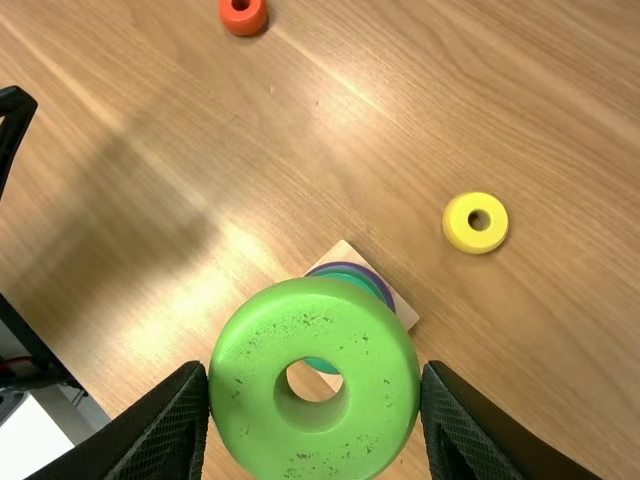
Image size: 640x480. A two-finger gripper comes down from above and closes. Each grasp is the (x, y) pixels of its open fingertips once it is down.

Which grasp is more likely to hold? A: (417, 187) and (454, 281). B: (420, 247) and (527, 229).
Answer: B

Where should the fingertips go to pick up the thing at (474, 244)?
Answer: [[445, 188], [496, 263]]

